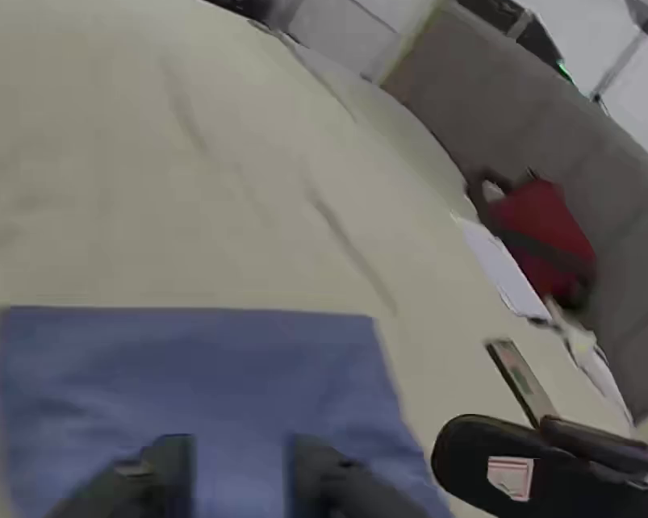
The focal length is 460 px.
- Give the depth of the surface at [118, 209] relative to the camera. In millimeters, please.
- Estimated at 298 mm.
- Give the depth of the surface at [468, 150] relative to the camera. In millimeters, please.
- Estimated at 1100 mm.
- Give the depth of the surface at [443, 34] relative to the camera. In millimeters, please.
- Estimated at 1176 mm.
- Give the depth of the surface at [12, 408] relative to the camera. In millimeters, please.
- Estimated at 163 mm.
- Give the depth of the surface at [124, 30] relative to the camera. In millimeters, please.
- Estimated at 534 mm.
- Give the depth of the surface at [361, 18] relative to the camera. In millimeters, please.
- Estimated at 2817 mm.
